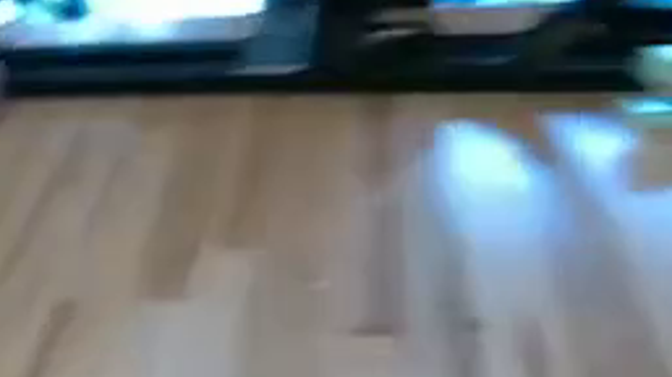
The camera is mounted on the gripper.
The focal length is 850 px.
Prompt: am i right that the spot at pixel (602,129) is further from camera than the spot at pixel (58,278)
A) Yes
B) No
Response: A) Yes

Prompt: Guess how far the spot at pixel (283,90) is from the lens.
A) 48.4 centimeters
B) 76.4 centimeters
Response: B) 76.4 centimeters

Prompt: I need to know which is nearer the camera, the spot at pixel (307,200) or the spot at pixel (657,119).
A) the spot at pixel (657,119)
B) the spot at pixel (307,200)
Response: B) the spot at pixel (307,200)

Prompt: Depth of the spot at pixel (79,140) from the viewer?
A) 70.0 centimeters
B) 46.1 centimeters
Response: A) 70.0 centimeters

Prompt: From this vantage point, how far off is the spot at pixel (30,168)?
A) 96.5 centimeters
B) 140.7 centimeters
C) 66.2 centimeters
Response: C) 66.2 centimeters

